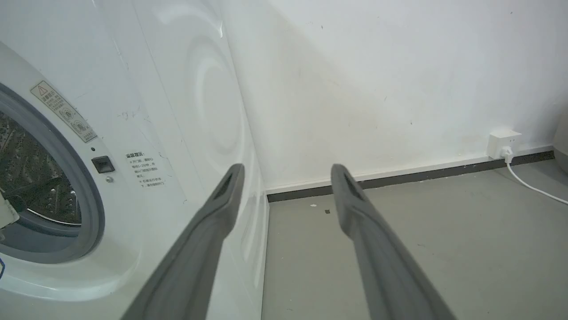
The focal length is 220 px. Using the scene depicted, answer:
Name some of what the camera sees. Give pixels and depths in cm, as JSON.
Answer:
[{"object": "socket", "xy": [503, 142], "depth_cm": 74.4}, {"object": "white wall", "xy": [399, 89], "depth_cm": 71.1}]

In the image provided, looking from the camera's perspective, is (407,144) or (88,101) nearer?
(88,101)

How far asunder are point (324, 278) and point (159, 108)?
1.891 ft

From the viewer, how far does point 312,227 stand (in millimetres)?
762

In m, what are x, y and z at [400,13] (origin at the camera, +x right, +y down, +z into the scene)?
(0.342, -0.423, 0.618)

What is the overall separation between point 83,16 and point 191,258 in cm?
25.3

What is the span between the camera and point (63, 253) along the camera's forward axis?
1.178 feet

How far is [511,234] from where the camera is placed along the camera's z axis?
586 millimetres

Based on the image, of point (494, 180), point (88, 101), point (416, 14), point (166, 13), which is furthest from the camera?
point (494, 180)

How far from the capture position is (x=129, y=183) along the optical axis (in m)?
0.27

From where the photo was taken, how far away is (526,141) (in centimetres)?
77.7

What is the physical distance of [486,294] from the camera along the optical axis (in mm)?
473

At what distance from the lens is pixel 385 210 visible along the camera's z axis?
2.506ft

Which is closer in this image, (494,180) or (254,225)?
(254,225)

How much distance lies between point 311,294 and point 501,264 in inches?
19.32

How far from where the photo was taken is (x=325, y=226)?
75.5 cm

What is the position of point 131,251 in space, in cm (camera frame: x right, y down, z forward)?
(-24.7, 15.2, 34.7)

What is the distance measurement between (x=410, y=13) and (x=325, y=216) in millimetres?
694
